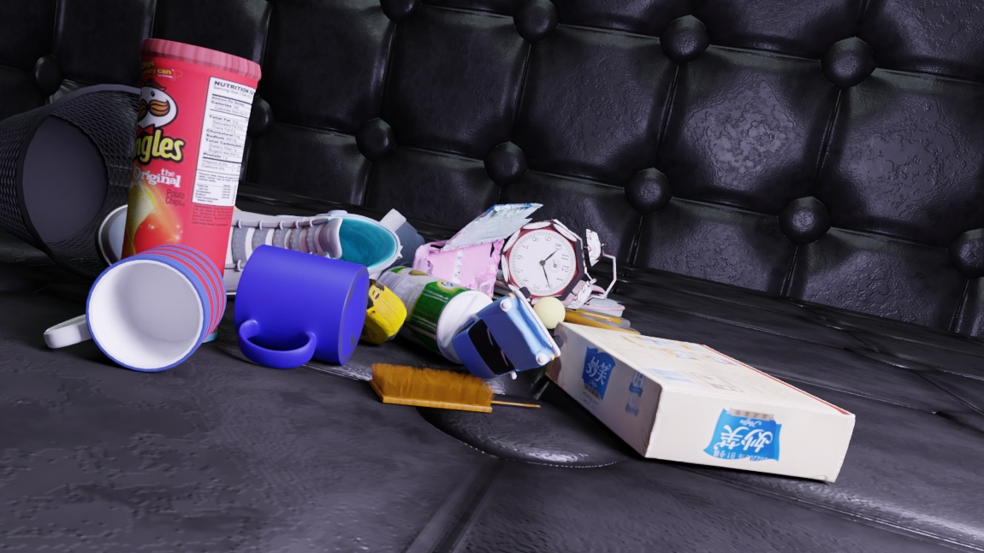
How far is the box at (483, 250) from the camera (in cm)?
89.5
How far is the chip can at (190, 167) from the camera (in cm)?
59.9
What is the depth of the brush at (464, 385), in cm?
57.6
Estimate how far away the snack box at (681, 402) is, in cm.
62.8
